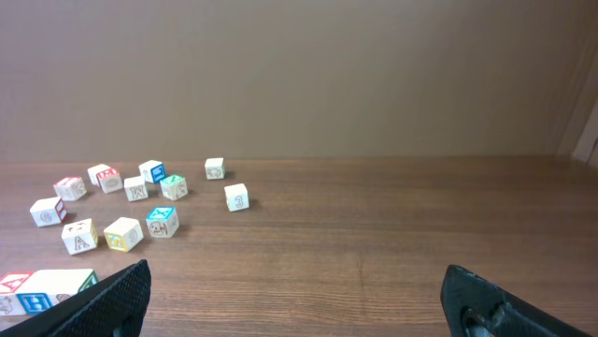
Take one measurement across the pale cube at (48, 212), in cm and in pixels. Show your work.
Actual size: about 3.9 cm
Opposite edges: (46, 198), (50, 224)
Size in pixels = sqrt((50 - 46)^2 + (224 - 198)^2) = 26 px
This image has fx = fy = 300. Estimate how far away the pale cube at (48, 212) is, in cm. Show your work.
Depth = focal length * actual size / size in pixels = 300 * 3.9 / 26 = 45.0 cm
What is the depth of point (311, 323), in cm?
28.2
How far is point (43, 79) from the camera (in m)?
0.573
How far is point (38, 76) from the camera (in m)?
0.570
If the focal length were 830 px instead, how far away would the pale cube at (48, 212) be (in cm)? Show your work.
Depth = focal length * actual size / size in pixels = 830 * 3.9 / 26 = 124.5 cm
